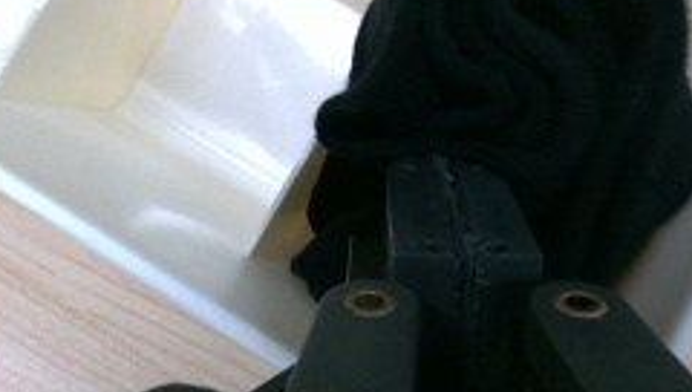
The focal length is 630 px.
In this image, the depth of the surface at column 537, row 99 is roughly 3.4 in.
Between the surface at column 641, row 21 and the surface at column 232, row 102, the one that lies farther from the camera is the surface at column 232, row 102.
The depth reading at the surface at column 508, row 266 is 2.8 in.
